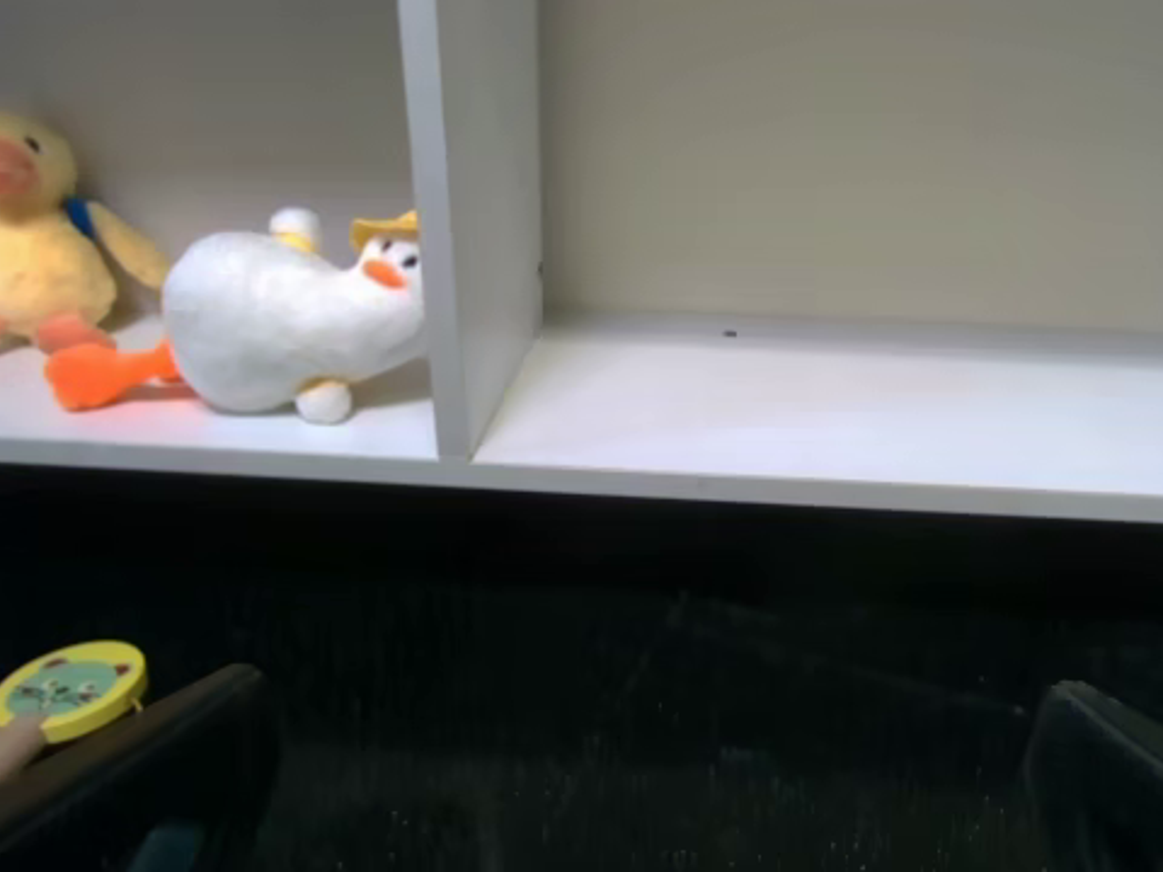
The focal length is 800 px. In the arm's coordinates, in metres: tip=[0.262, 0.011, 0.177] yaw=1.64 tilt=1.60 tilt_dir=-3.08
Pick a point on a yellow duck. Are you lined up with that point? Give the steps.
Yellow duck: at (6, 231)
Going straight down, the gripper lands: below the picture
Offset right in the picture: about -0.317 m
Offset up in the picture: about 0.305 m
Picture right, in the arm's axes = (cos(yaw), sin(yaw)) = (cos(1.64), sin(1.64)) = (-0.069, 0.998)
Picture up, in the arm's axes = (-sin(yaw), cos(yaw)) = (-0.998, -0.069)
Move = offset right * picture right + offset up * picture up = -0.317 * (-0.069, 0.998) + 0.305 * (-0.998, -0.069) = (-0.283, -0.337) m
Target = tip + move = (0.262, 0.011) + (-0.283, -0.337) = (-0.021, -0.326) m
Length of the move = sqrt((-0.283)^2 + (-0.337)^2) = 0.440 m
Lined up (within 0.02 m)? 0.440 >= 0.02, so no
